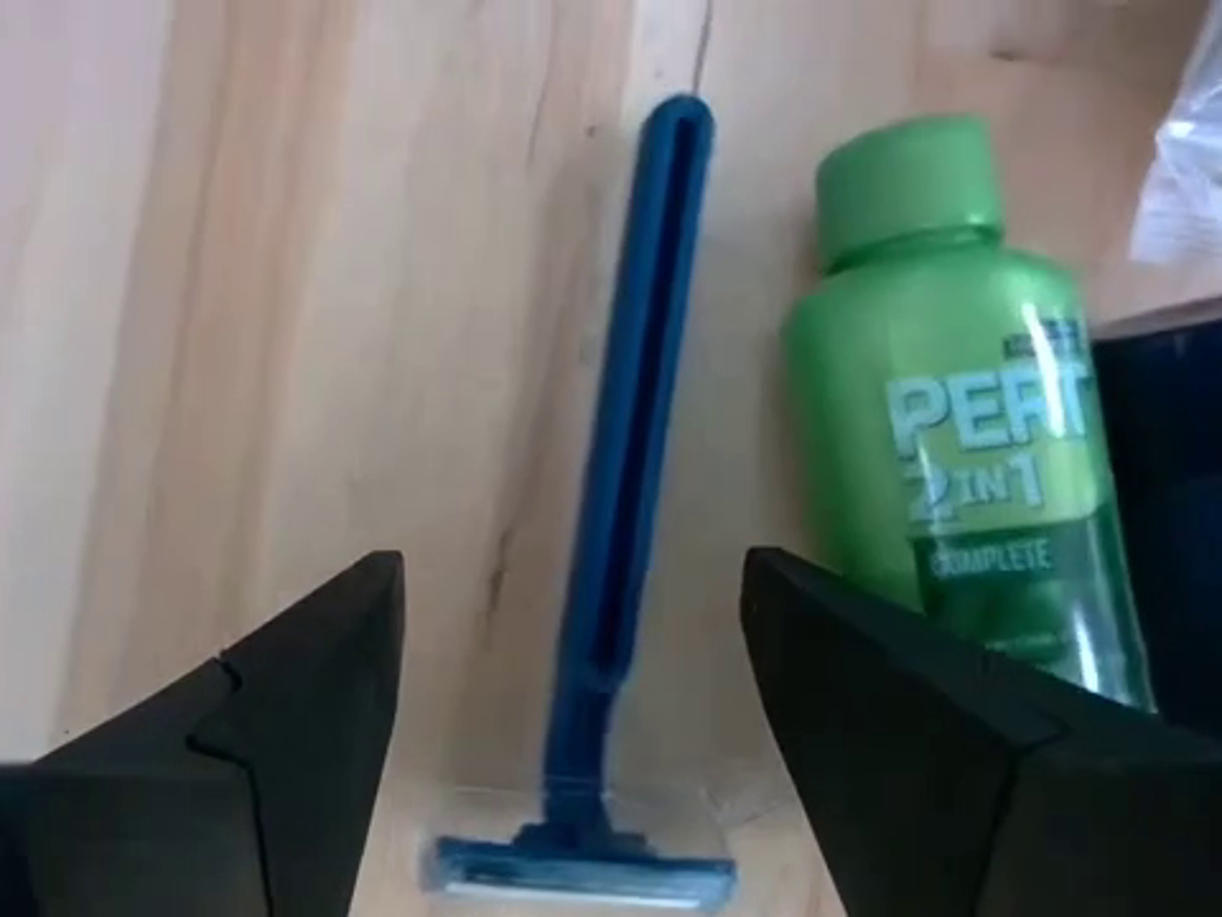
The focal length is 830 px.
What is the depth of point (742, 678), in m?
0.119
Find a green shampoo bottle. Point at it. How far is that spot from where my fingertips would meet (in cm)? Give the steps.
Where the fingertips would meet: pixel (593, 596), depth ≈ 10.9 cm
Green shampoo bottle: pixel (955, 485), depth ≈ 9.5 cm
Forward = object depth − fingertip depth = 9.5 − 10.9 = -1.4 cm
Right of the fingertips ≈ 4.0 cm
Down from the fingertips ≈ -1.5 cm
Straight-line distance = √(forward² + right² + down²) = √((-1.4)² + 4.0² + (-1.5)²) = 4.5 cm
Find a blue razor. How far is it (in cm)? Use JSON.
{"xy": [617, 485], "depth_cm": 11.5}
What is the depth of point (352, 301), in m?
0.125
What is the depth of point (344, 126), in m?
0.127
